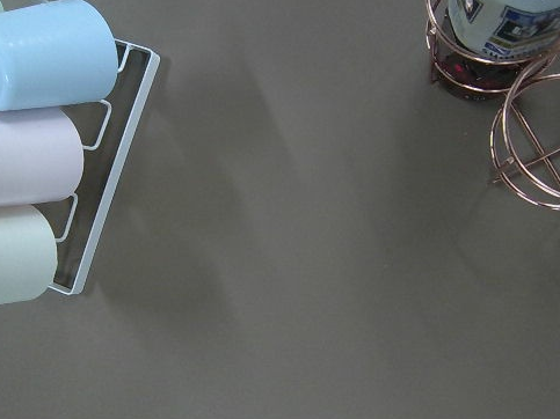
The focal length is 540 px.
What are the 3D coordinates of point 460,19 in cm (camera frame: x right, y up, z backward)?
(9.7, 10.3, -28.8)

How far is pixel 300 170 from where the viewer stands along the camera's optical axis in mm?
442

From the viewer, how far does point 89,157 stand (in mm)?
494

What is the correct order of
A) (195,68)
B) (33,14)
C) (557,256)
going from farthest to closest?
(195,68) → (557,256) → (33,14)

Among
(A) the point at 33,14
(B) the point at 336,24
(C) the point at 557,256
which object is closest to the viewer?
(A) the point at 33,14

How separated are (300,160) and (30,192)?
0.670ft

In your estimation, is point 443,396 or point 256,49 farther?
point 256,49

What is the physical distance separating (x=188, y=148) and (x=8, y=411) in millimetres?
296

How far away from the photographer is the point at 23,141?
0.363 m

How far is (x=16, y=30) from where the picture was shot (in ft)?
1.134

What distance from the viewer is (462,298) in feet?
1.316

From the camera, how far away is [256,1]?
18.28 inches

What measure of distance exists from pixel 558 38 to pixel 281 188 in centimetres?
23.1

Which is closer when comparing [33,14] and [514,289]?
[33,14]

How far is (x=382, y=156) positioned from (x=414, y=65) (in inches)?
3.01

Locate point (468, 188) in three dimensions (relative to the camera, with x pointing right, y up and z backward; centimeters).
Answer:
(14.2, 1.6, -40.6)

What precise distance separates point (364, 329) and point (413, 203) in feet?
0.344

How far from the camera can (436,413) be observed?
0.400 meters

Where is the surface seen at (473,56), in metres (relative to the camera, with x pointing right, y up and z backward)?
(0.109, 0.086, -0.301)

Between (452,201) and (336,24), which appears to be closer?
(452,201)

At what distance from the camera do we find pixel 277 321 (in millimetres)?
438

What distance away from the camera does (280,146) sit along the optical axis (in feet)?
1.471

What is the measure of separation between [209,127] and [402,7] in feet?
0.615
